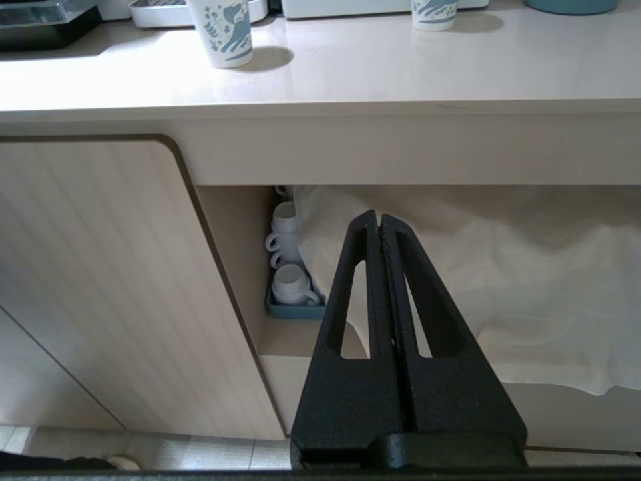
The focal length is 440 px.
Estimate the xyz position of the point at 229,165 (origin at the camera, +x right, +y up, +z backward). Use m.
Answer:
(-0.104, 0.087, -0.506)

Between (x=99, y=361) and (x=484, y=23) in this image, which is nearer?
(x=484, y=23)

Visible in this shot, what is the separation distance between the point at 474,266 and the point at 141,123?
53.1 centimetres

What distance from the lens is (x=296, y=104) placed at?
0.436m

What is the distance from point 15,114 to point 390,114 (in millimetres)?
401

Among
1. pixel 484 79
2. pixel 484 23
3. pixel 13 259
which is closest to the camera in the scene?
pixel 484 79

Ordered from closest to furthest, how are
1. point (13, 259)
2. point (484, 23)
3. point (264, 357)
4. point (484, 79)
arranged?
point (484, 79), point (484, 23), point (13, 259), point (264, 357)

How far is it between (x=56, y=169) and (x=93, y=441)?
89.7cm

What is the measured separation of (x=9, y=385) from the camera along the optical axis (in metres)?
0.992

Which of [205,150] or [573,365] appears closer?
[205,150]

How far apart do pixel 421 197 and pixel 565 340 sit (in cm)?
34.3

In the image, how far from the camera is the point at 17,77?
0.550 meters

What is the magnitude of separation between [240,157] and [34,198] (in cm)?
28.0

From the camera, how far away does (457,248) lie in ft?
2.327

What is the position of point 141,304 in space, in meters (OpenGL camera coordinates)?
(-0.282, -0.101, -0.701)

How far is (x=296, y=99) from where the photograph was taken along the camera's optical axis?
1.442ft

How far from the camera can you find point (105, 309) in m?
0.722

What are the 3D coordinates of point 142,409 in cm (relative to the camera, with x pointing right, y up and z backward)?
(-40.2, -38.3, -99.9)

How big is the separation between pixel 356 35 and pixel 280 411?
768mm

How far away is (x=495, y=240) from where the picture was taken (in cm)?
68.7

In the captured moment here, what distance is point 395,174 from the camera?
0.485 metres

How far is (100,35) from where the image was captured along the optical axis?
0.636m

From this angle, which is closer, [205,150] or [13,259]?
[205,150]
